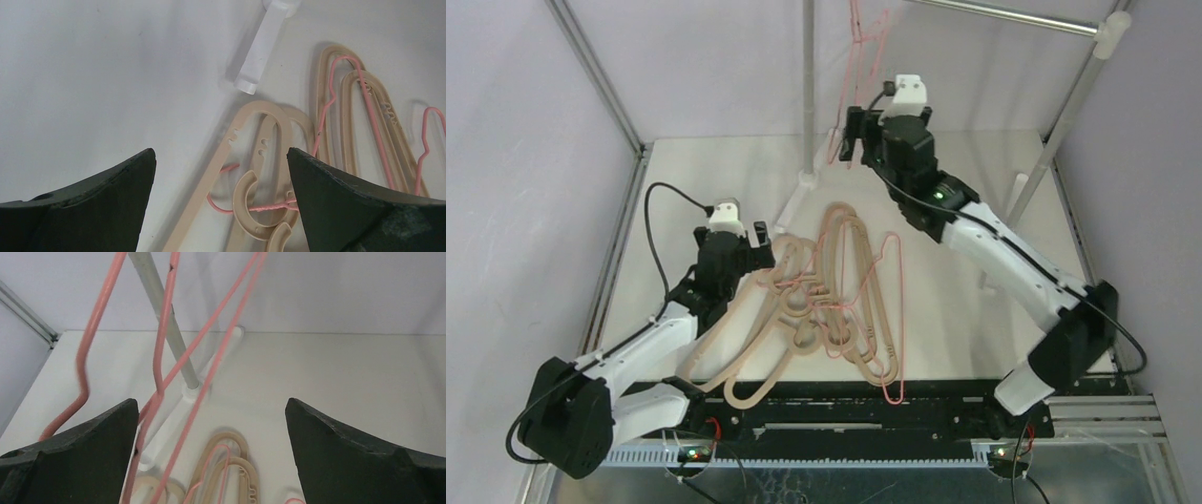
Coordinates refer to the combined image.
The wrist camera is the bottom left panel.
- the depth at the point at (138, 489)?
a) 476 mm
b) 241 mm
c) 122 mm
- a
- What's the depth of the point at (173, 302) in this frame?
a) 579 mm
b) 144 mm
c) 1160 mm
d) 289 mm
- a
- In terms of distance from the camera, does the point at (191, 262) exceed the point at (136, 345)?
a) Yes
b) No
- b
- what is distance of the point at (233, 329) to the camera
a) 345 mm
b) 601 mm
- b
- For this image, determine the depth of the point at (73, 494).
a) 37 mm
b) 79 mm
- b
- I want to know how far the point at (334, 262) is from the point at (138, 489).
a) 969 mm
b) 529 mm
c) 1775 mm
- b
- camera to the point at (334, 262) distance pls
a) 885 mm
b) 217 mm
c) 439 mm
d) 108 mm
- c
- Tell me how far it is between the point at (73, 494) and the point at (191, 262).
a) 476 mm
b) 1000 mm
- a
